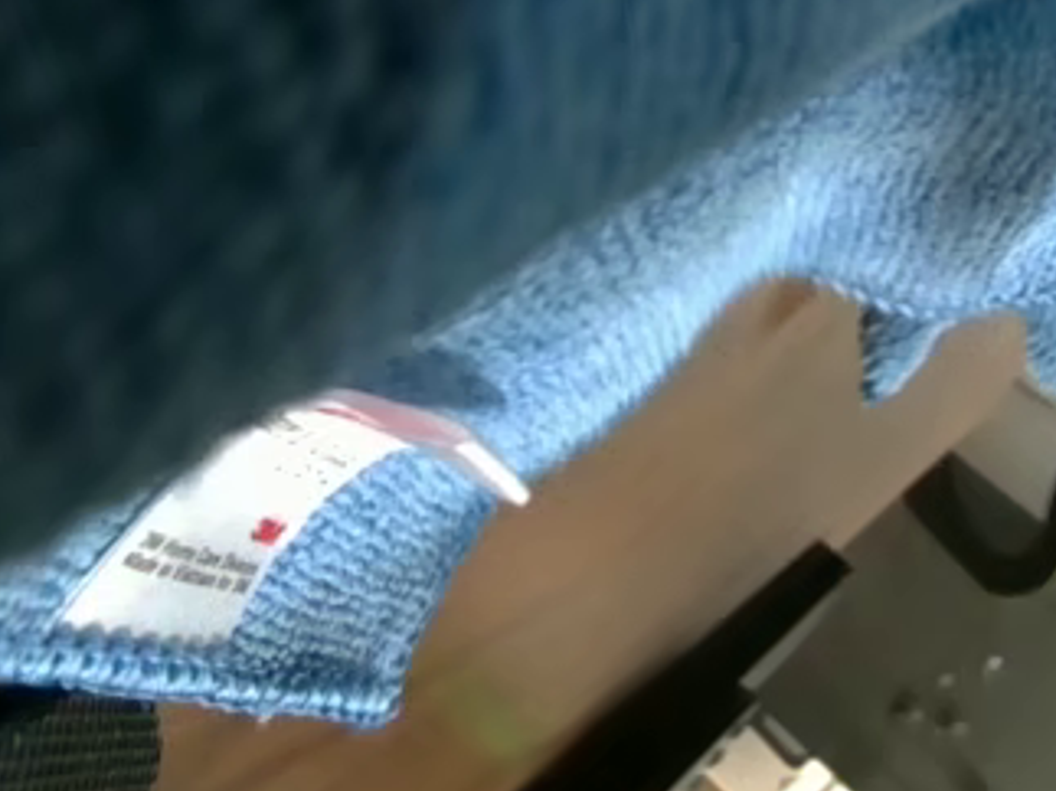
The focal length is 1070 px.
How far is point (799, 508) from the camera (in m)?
0.378
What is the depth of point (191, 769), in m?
0.127
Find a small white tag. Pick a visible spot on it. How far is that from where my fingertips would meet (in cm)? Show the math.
Where the fingertips would meet: pixel (619, 694), depth ~ 9.5 cm
Small white tag: pixel (181, 567), depth ~ 8.8 cm
Ahead = object depth - fingertip depth = 8.8 - 9.5 = -0.7 cm
Right of the fingertips ~ -3.6 cm
Down from the fingertips ~ -1.3 cm
Straight-line distance = sqrt(ahead**2 + right**2 + down**2) = sqrt((-0.7)**2 + (-3.6)**2 + (-1.3)**2) = 3.9 cm
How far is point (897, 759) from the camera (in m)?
3.274
